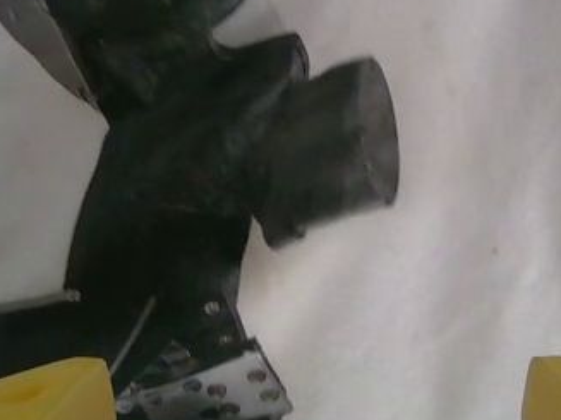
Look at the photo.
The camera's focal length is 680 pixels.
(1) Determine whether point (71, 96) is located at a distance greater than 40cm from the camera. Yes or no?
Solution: No.
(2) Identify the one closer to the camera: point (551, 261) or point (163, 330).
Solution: Point (163, 330).
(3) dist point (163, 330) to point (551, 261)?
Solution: Roughly 12.7cm.
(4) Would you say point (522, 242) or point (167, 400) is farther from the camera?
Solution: Point (522, 242).
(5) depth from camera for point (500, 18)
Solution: Roughly 19.9cm.
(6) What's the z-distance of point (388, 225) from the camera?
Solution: Roughly 18.9cm.
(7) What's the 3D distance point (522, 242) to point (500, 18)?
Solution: Roughly 6.9cm.
